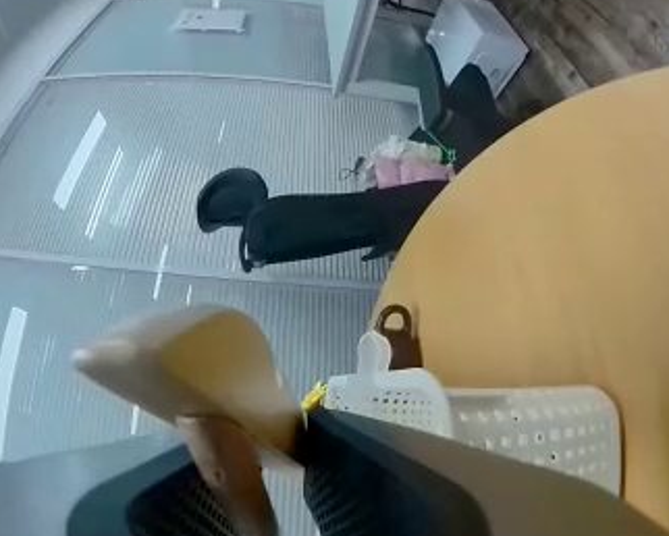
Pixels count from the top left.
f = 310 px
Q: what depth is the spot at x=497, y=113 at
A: 70.3 cm.
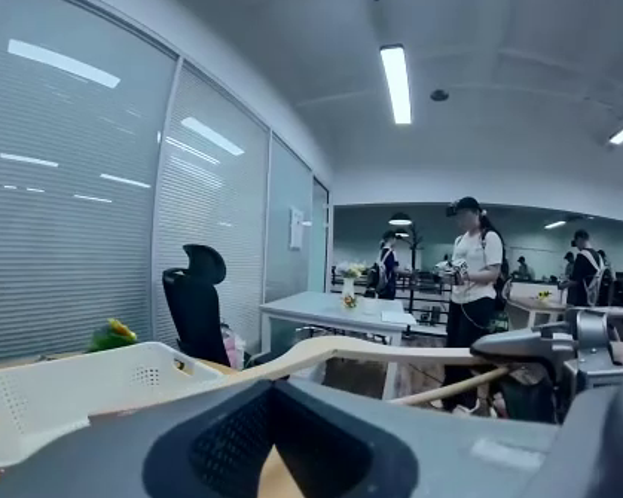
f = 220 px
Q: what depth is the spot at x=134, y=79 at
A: 77.2 cm.
